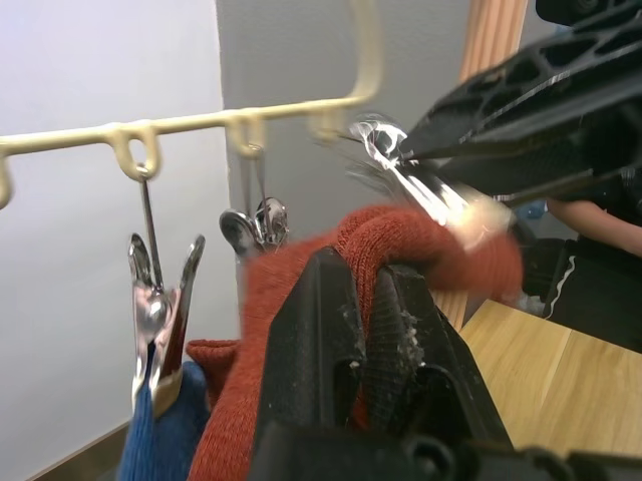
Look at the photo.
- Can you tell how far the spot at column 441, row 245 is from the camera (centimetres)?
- 9.0 cm, roughly.
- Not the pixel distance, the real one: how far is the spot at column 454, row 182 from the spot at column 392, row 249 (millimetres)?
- Close to 33 mm.
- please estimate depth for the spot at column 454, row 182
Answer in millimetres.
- 106 mm or so.
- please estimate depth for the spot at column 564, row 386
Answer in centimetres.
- I'd estimate 42.9 cm.
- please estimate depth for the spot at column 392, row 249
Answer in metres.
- Estimated at 0.086 m.
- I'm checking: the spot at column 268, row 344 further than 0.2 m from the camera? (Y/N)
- N.
